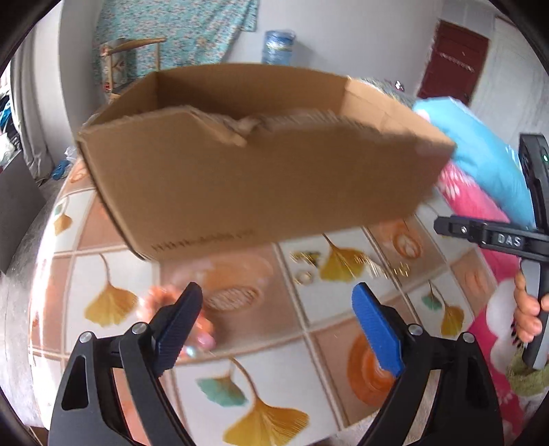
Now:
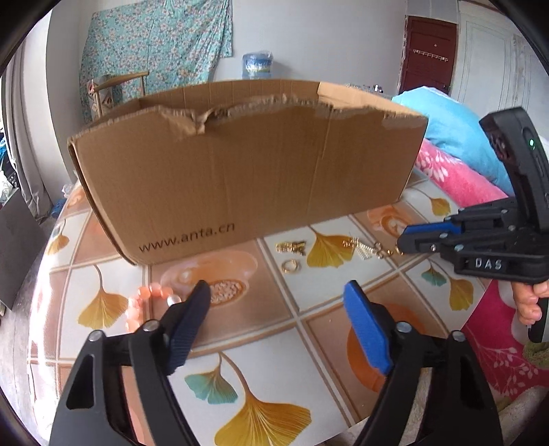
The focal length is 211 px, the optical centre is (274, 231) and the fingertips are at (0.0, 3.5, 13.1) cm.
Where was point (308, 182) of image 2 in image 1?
[331, 195]
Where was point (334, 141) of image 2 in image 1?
[367, 162]
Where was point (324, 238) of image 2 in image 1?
[338, 251]
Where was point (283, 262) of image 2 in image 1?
[297, 272]
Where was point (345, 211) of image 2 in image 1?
[360, 222]
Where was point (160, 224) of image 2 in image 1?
[177, 225]
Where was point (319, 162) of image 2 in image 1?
[347, 181]
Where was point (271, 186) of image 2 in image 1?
[295, 199]
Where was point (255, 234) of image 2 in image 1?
[272, 239]
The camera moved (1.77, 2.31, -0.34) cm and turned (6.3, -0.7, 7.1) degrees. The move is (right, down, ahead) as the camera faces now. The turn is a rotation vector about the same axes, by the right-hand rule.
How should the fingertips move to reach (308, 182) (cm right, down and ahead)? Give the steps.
Match in image 1: (331, 195)
Lens distortion: small
Corrected for the turn = (331, 195) rotated by (-6.3, 0.7, -7.1) degrees = (330, 212)
Parallax in y = 212 - 182 = 30 px
Pixels from centre = 212 - 231 = -19 px
Depth = (focal length * move down - pixels from centre * move ahead) / parallax = (211 * 2.31 - (-19) * (-0.34)) / 30 = (487.41 - 6.46) / 30 = 480.95 / 30 = 16.0 cm
Right of the camera = (x - centre x) * depth / focal length = (308 - 274) * 16.0 / 211 = 2.6 cm
Down from the camera = (y - centre y) * depth / focal length = (182 - 231) * 16.0 / 211 = -3.7 cm
Offset = (right, down, depth) - fingertips = (2.6, -3.7, 16.0) - (0.0, 3.5, 13.1) = (2.6, -7.2, 2.9) cm
Between the fingers? no
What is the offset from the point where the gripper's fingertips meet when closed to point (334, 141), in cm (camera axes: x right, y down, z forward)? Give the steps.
Match in image 1: (367, 162)
Lens distortion: significant, but it mostly cancels in the depth
Corrected for the turn = (367, 162) rotated by (-6.3, 0.7, -7.1) degrees = (359, 176)
Parallax in y = 176 - 141 = 35 px
Pixels from centre = 176 - 231 = -55 px
Depth = (focal length * move down - pixels from centre * move ahead) / parallax = (211 * 2.31 - (-55) * (-0.34)) / 35 = (487.41 - 18.7) / 35 = 468.71 / 35 = 13.4 cm
Right of the camera ~ 4.2 cm
Down from the camera ~ -6.3 cm
Offset = (right, down, depth) - fingertips = (4.2, -6.3, 13.4) - (0.0, 3.5, 13.1) = (4.2, -9.8, 0.3) cm
Between the fingers? no
